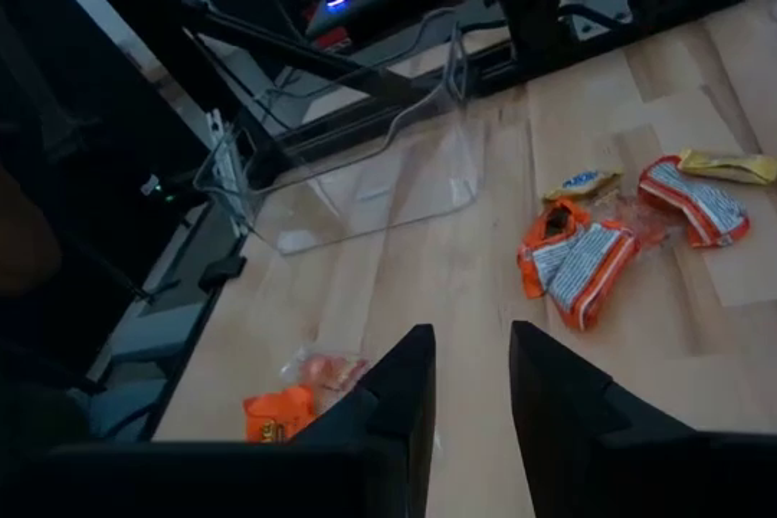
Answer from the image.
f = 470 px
Query: How far is the fingertip position from the orange pack at pixel (714, 210)? Round it.
Result: 0.23 m
